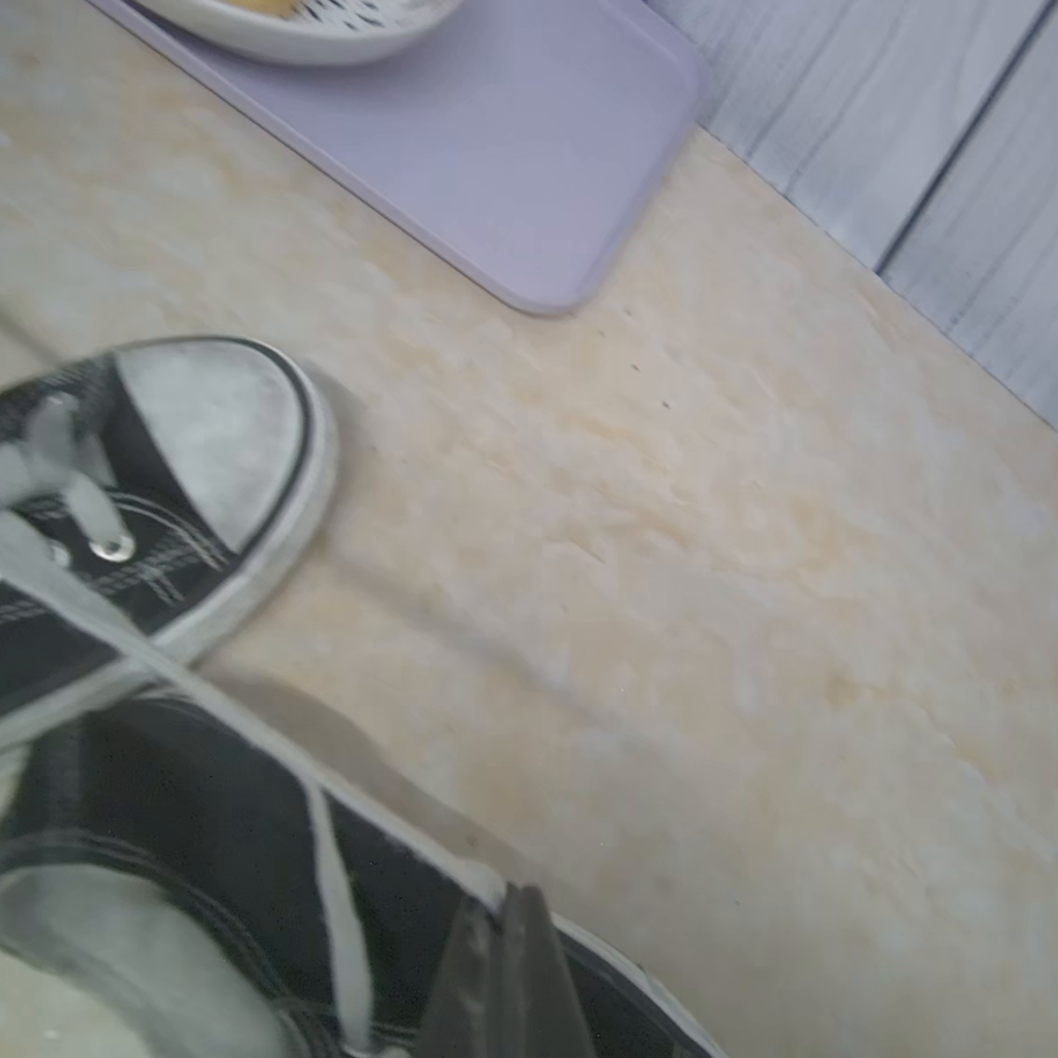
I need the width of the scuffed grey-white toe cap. Approximately 48 millimetres
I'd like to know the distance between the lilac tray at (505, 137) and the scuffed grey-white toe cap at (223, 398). Approximately 216 millimetres
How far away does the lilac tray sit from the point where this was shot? Approximately 304 millimetres
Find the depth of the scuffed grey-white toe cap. Approximately 183 millimetres
